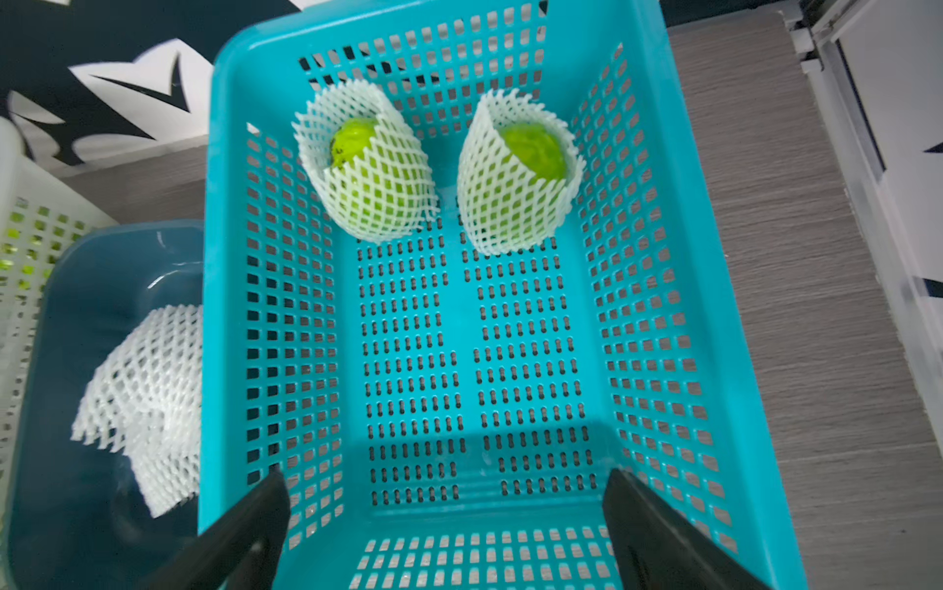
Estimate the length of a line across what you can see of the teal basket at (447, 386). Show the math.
Physical span ≈ 26.0 cm
Edge pixels: (204, 294), (733, 294)
Apparent span = 733 - 204 = 529 px
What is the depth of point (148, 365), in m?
0.232
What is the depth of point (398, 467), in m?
0.253
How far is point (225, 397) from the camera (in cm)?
17.3
